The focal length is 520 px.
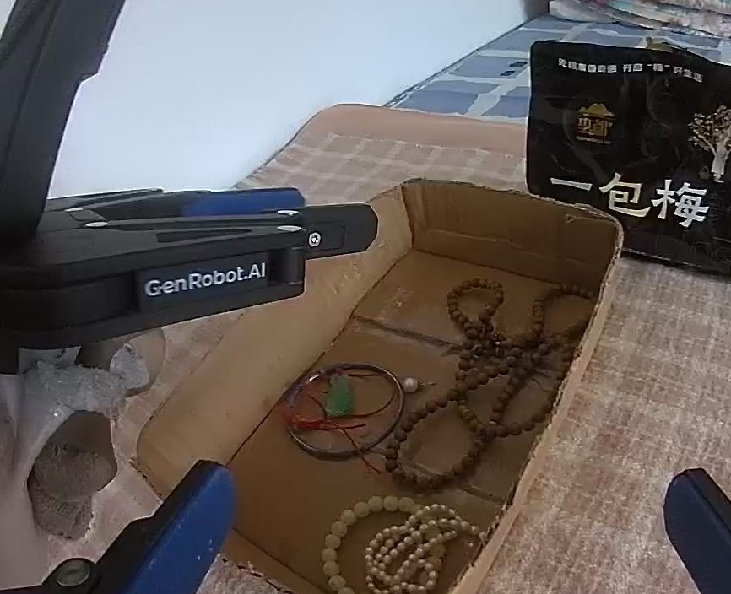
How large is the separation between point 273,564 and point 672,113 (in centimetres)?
34.8

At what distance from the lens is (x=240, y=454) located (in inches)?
11.39

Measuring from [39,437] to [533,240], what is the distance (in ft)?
0.981

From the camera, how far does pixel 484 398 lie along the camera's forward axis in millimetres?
279

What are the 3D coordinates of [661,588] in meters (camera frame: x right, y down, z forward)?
(0.127, 0.131, 0.176)

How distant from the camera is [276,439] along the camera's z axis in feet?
0.960

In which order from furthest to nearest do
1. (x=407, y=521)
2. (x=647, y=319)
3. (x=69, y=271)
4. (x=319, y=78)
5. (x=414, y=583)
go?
(x=319, y=78) > (x=647, y=319) > (x=407, y=521) > (x=414, y=583) > (x=69, y=271)

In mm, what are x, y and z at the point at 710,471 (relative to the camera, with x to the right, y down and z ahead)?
(171, 89, 209)

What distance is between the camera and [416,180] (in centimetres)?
35.8

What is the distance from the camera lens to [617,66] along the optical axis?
0.279 metres

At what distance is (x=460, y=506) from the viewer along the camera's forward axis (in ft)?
0.762

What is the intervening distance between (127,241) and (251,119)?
501mm

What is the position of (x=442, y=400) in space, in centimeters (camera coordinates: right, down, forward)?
(4.2, 5.7, 27.8)

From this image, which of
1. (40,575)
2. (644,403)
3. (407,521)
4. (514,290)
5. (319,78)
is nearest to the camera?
(40,575)

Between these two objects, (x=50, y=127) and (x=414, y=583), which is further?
(x=414, y=583)

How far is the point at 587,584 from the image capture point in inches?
7.46

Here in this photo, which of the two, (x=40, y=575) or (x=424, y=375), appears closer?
(x=40, y=575)

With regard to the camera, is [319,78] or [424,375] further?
[319,78]

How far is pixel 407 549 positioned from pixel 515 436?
0.270 ft

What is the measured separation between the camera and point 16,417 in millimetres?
117

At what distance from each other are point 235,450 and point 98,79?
36.0 cm

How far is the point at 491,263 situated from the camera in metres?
0.358

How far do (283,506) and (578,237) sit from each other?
0.769 feet
